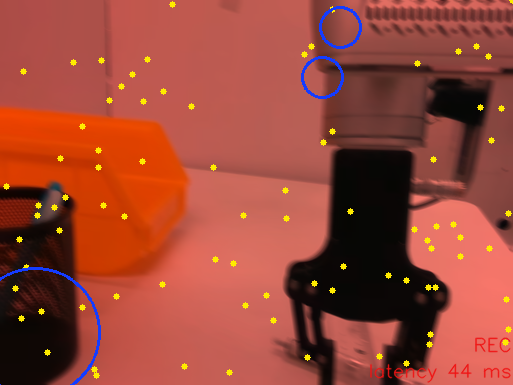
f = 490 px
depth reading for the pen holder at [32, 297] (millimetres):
287
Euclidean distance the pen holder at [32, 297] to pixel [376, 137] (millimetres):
214
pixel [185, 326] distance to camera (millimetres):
374
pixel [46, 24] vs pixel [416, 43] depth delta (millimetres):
454
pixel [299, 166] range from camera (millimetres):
824
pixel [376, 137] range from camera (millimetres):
223
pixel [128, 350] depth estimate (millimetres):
341
